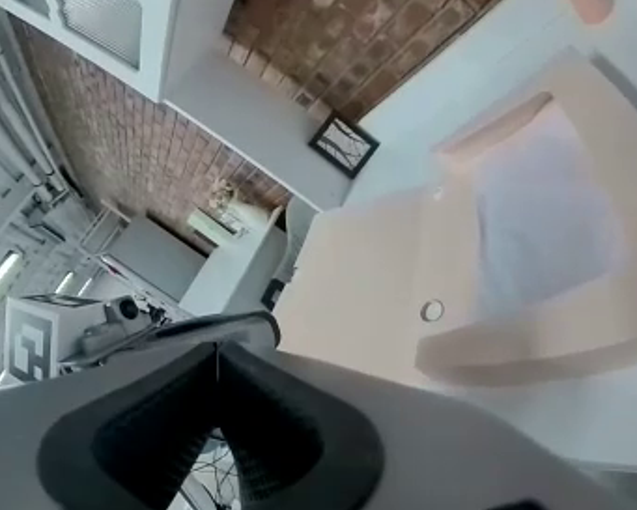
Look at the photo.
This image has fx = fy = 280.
What's the spatial distance between pixel (105, 169) and pixel (142, 189), in cm? Reply in plain English. -> 45 cm
So how far is pixel (273, 217) from pixel (212, 150), in cm? Reply in plain English. -> approx 43 cm
How far back from the lens is pixel (148, 161), in cm? Reply in plain English. -> That's 145 cm.
I'd like the distance from the camera to pixel (212, 150). [cm] Reply in plain English. -> 115 cm, roughly.
